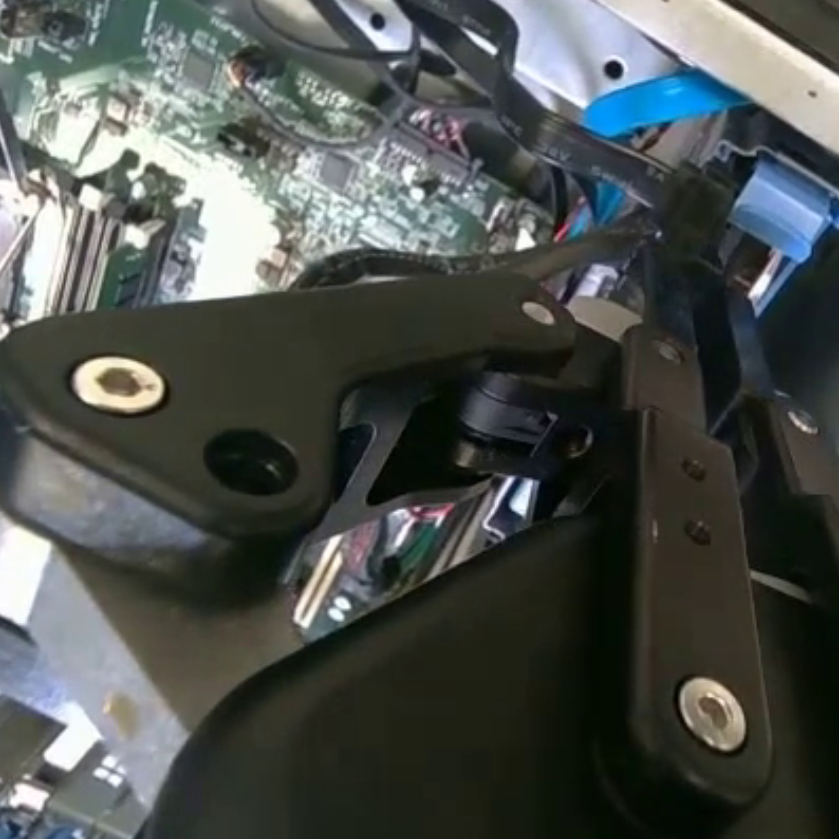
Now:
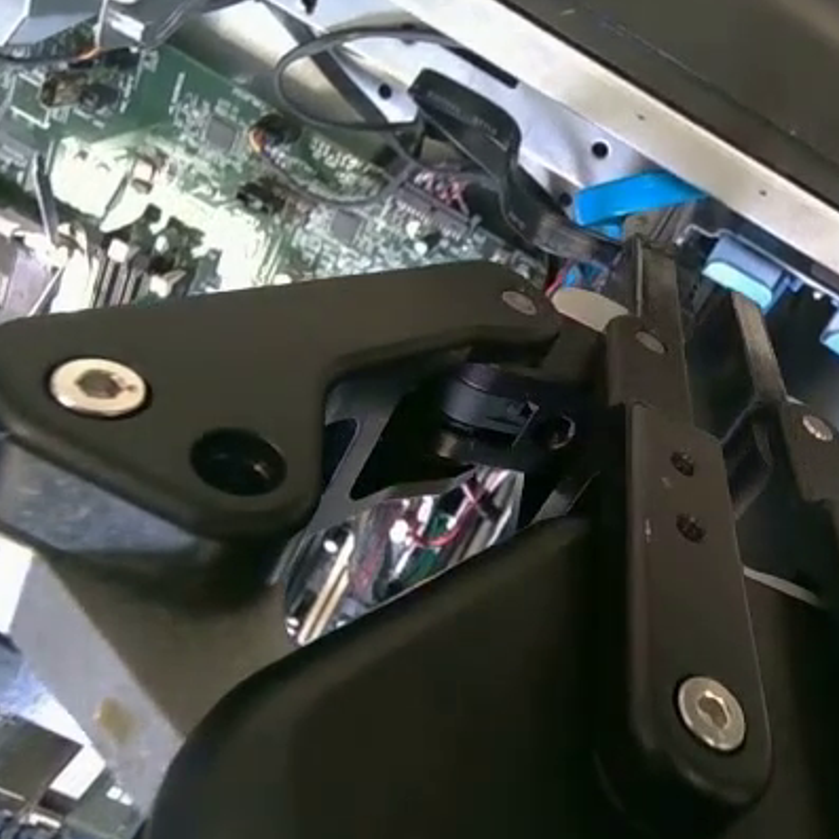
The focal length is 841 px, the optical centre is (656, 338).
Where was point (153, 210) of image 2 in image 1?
[130, 155]
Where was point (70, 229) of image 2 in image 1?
[41, 175]
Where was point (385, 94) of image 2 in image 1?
[378, 24]
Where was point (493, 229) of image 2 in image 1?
[496, 173]
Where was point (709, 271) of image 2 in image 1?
[743, 200]
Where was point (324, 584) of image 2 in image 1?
[320, 558]
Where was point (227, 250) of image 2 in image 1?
[209, 199]
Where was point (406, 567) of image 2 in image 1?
[405, 542]
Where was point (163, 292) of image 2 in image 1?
[140, 244]
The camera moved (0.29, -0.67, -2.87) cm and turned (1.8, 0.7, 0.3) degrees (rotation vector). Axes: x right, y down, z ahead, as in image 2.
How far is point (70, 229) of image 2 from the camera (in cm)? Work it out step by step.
In image 1: (41, 175)
Lens distortion: too large to triangulate
Depth by eye: about 35.9 cm
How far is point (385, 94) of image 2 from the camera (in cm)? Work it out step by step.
In image 1: (378, 24)
Lens distortion: small
With the camera's turn undone = (378, 24) rotated by (-1.8, -0.7, -0.3) degrees = (368, 54)
Disparity in y = 54 - 94 = -40 px
Pixels from centre = 54 - 338 = -284 px
Depth = (focal length * move down - pixels from centre * move ahead) / disparity = (841 * (-0.67) - (-284) * (-2.87)) / (-40) = (-563.47 - 815.08) / (-40) = -1378.55 / (-40) = 34.5 cm
